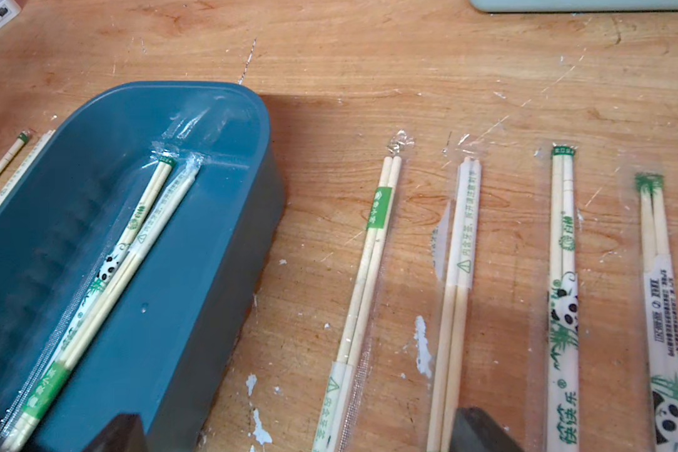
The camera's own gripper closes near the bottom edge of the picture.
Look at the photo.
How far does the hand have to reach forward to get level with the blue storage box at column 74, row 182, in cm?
roughly 20.6 cm
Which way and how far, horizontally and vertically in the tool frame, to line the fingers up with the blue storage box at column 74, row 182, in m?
left by 0.160 m and down by 0.039 m
